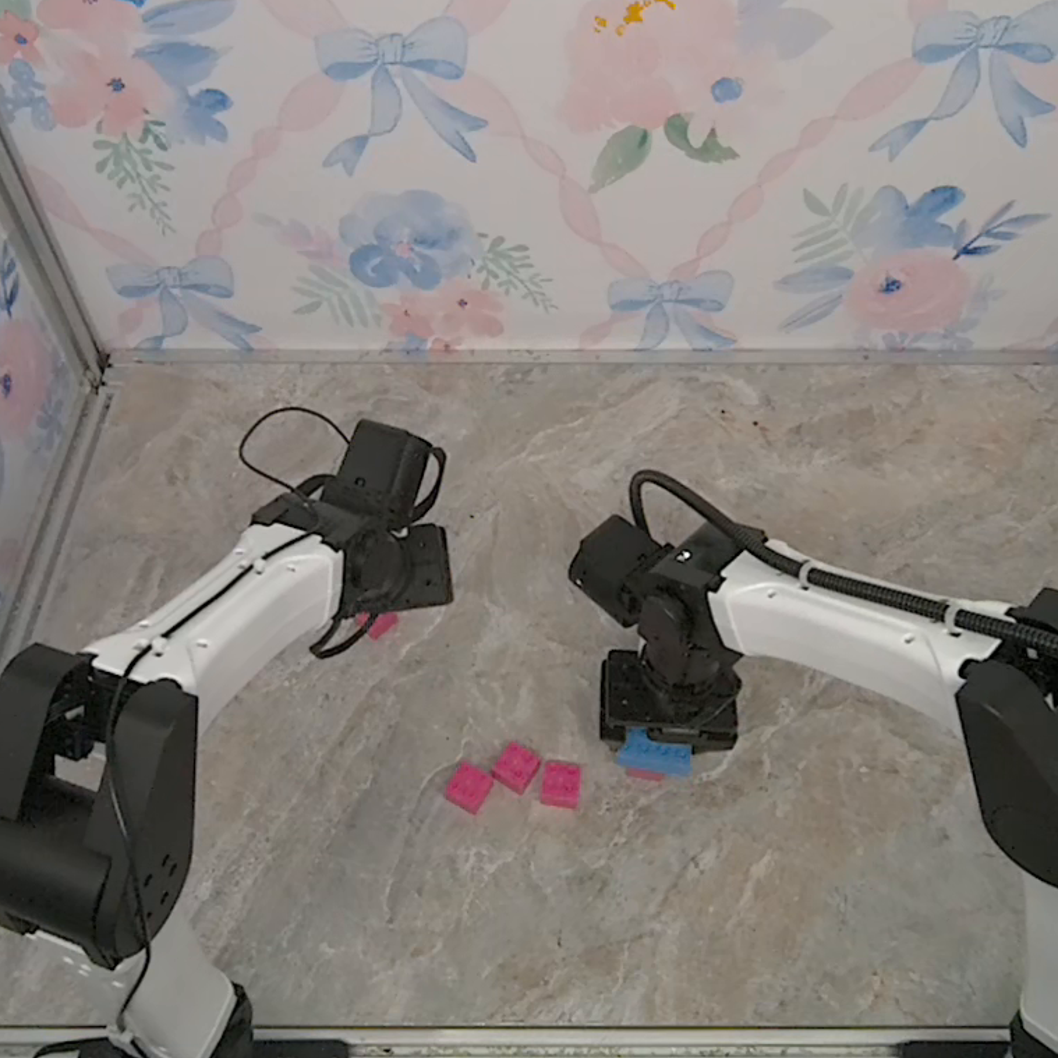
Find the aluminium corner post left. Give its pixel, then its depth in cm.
(71, 308), 118.3 cm
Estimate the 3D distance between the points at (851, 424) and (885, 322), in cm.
14.6
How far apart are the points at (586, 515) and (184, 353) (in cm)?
53.8
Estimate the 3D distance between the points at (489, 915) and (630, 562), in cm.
32.3
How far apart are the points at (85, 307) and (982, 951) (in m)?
1.11
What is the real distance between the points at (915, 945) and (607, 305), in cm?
72.1
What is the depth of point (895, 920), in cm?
84.4
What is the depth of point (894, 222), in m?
1.13
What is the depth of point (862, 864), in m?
0.87
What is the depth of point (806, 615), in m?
0.61
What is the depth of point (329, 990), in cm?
80.6
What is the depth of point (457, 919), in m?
0.84
